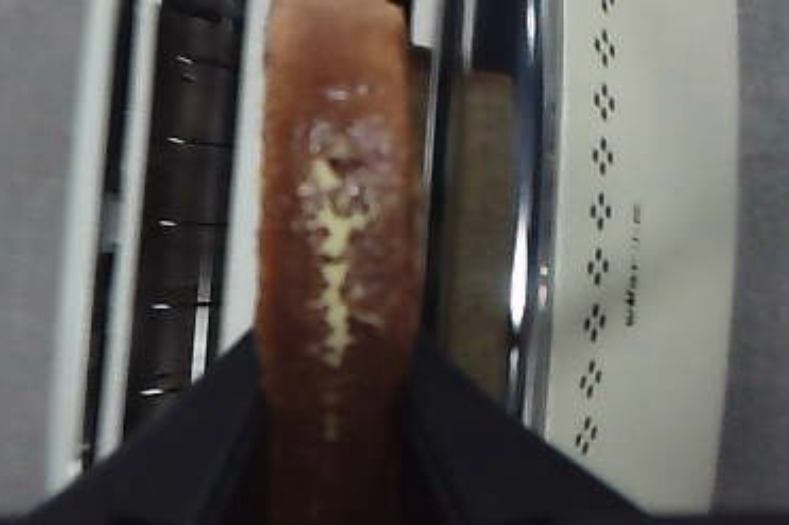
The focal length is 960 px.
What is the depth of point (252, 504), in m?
0.10
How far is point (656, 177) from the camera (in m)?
0.27
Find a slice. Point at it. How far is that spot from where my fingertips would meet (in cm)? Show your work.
Where the fingertips would meet: at (332, 332), depth ≈ 13.3 cm
Slice: at (341, 264), depth ≈ 9.8 cm
Forward = object depth - fingertip depth = 9.8 - 13.3 = -3.5 cm
Right of the fingertips ≈ 0.1 cm
Down from the fingertips ≈ -1.4 cm
Straight-line distance = √(forward² + right² + down²) = √((-3.5)² + 0.1² + (-1.4)²) = 3.8 cm
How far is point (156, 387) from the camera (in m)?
0.29
